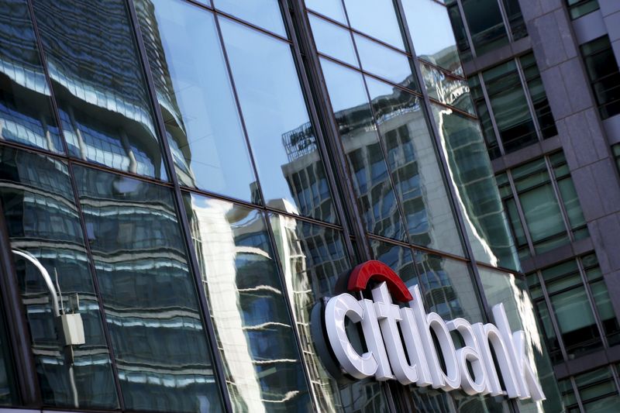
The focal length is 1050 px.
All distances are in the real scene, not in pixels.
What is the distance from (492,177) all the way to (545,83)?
20366 mm

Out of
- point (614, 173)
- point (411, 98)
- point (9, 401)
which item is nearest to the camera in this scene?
point (9, 401)

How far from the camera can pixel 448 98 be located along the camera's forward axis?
83.0 feet

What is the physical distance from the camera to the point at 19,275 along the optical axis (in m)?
12.3

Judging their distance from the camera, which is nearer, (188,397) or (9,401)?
(9,401)

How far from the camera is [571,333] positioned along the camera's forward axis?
140 ft

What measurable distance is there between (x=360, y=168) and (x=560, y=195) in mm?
24923

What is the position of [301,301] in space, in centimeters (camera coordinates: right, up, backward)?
(-13, -154, -1717)

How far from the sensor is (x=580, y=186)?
141 ft

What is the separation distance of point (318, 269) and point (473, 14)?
31.5 metres

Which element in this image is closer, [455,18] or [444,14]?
[444,14]

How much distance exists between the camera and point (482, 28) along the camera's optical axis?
1841 inches

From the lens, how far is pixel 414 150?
22703 mm

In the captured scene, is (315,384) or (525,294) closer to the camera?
(315,384)

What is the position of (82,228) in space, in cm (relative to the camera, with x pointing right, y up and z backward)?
(-289, -28, -1338)

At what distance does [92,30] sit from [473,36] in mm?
33697

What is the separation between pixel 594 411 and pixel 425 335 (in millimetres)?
24583

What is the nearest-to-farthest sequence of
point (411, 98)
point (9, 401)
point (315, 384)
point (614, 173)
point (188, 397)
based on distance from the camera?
point (9, 401), point (188, 397), point (315, 384), point (411, 98), point (614, 173)

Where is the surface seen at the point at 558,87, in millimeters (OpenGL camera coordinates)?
(10435, 5014, -44281)

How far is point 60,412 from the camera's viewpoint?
1180cm

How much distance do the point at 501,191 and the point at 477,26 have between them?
25.1 feet

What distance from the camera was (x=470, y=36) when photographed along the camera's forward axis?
46.6m

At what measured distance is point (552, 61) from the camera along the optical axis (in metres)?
44.5
